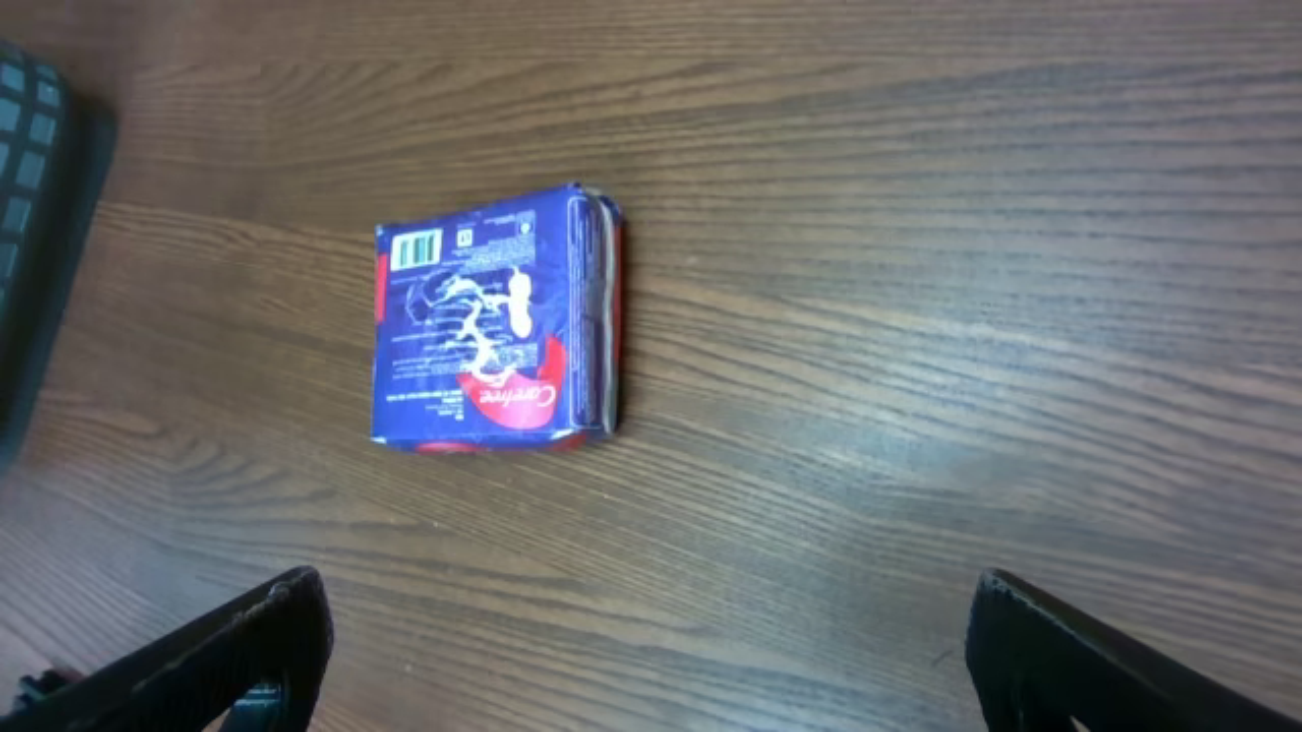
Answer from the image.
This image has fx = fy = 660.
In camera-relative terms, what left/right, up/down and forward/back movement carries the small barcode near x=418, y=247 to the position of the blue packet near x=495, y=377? right by 4.6 centimeters, then down by 6.6 centimeters, then back by 2.9 centimeters
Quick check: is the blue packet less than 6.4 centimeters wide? no
